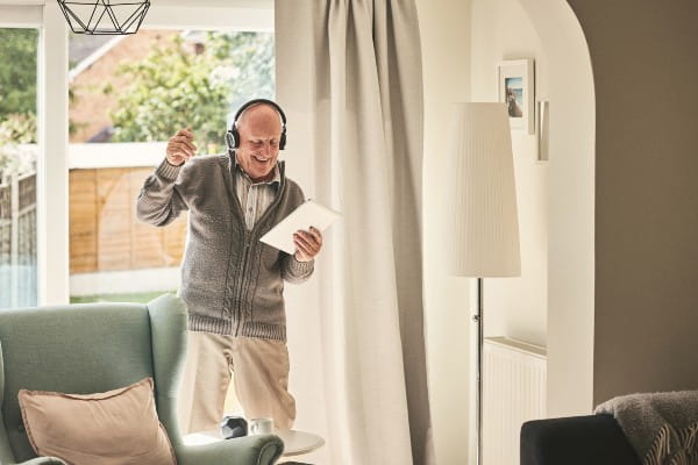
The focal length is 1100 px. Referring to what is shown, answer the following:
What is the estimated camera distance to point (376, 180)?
4512 mm

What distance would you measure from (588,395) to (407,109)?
145 cm

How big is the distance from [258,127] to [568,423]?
147cm

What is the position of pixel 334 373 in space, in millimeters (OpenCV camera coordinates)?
(-60, 585, 4559)

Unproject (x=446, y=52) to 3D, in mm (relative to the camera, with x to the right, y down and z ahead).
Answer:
(429, -793, 4863)

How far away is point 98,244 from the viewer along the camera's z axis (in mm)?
4516

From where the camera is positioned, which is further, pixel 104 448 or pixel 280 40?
pixel 280 40

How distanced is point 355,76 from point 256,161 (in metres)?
0.87

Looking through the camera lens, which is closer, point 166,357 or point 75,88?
point 166,357

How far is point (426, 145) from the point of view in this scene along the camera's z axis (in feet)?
15.9

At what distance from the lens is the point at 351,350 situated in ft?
14.9

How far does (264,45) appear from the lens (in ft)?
15.4

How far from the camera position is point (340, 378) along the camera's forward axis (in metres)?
4.54

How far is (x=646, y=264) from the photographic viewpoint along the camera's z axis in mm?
3840

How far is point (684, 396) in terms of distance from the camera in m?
3.30

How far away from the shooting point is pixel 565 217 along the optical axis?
12.7 ft

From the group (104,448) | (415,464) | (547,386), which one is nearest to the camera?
(104,448)

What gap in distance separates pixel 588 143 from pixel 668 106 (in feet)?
1.14

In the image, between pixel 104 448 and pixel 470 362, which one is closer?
pixel 104 448

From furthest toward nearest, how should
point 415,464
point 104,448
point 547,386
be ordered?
point 415,464 → point 547,386 → point 104,448

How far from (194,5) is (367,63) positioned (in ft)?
2.50

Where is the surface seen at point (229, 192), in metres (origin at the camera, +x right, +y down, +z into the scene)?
(-0.42, -0.14, 3.89)

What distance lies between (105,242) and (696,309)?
233cm
